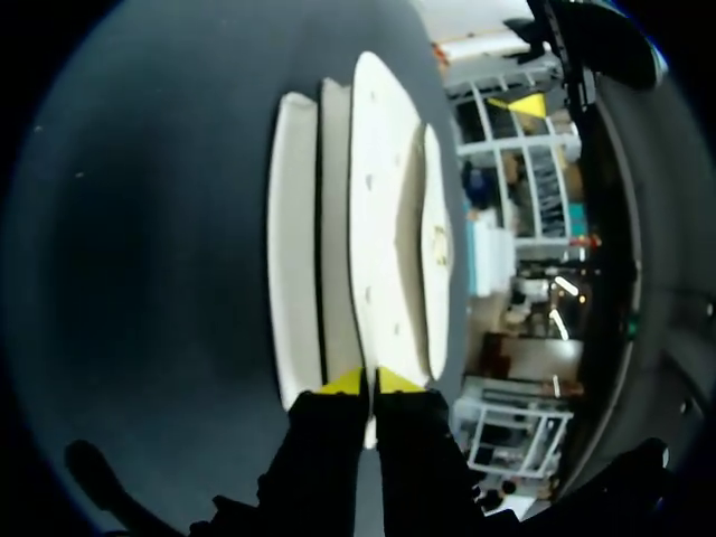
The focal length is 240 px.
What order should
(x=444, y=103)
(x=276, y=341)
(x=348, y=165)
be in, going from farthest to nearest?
1. (x=444, y=103)
2. (x=276, y=341)
3. (x=348, y=165)

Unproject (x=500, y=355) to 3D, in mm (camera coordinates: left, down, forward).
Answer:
(-2459, 1441, 3785)

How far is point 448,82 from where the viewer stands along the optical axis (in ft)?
7.75

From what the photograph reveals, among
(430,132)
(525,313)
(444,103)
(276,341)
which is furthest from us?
(525,313)

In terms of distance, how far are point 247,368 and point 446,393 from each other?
371 mm

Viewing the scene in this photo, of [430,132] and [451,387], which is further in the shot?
[451,387]

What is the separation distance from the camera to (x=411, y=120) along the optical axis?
0.437 ft

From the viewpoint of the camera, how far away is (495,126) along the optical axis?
2.26 meters

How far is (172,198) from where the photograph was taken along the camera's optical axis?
74 millimetres

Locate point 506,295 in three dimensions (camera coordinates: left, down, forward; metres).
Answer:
(-2.417, 0.316, 3.684)

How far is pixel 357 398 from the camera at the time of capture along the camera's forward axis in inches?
2.88

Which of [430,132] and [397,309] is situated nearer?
[397,309]

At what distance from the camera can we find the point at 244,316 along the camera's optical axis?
0.351ft

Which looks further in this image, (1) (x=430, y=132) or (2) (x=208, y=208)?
(1) (x=430, y=132)

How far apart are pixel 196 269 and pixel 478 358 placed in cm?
465.4

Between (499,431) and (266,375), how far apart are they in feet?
12.32

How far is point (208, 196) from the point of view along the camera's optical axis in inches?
3.50

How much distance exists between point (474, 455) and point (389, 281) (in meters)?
4.20

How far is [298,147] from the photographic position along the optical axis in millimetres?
122

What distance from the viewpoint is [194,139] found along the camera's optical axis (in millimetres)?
77

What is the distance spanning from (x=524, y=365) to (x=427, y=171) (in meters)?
4.67

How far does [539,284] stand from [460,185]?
3953mm

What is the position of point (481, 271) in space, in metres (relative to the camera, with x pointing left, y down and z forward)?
(-0.791, -0.047, 1.538)
